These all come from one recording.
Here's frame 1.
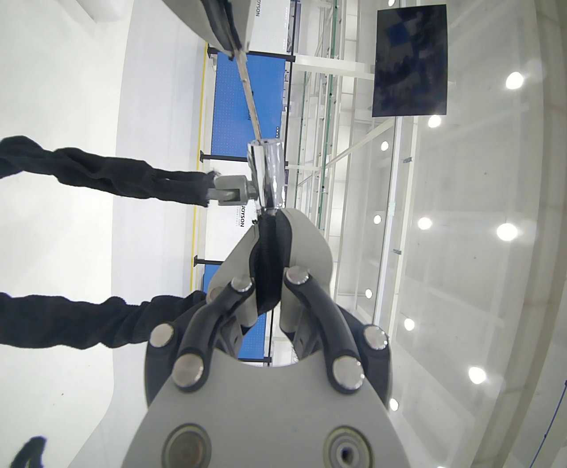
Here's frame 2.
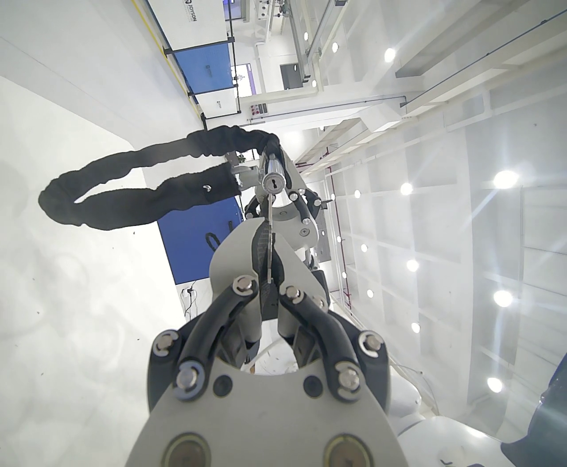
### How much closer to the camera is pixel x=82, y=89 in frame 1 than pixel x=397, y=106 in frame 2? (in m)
3.10 m.

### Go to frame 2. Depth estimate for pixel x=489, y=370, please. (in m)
About 2.73 m.

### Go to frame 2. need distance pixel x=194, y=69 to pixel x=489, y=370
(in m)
About 6.51 m.

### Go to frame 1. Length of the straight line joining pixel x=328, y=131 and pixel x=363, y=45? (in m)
About 1.61 m.

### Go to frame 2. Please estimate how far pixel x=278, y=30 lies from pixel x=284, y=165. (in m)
About 7.14 m.

